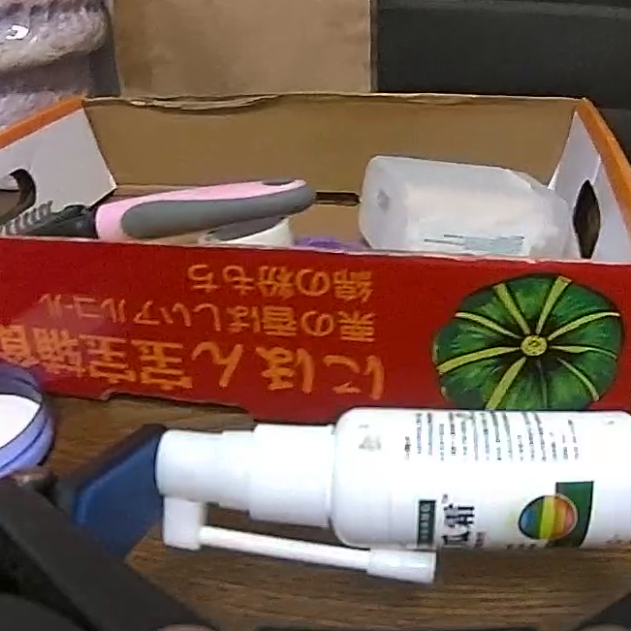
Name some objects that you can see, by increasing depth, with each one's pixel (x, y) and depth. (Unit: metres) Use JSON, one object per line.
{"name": "white plastic cap", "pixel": [272, 473], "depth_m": 0.120}
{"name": "clear plastic container", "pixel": [407, 204], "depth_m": 0.326}

